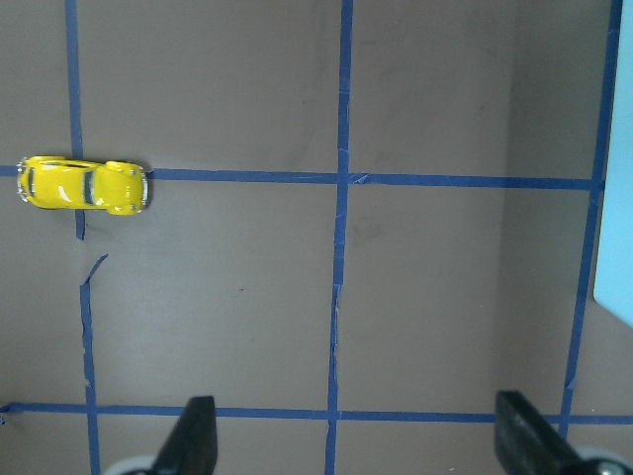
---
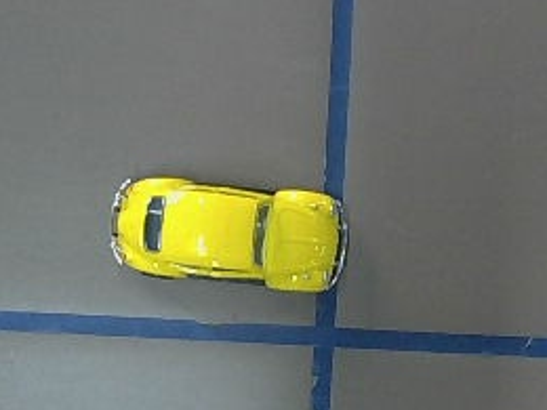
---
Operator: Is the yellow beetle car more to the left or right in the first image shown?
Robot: left
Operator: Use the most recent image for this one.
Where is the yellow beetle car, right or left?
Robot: left
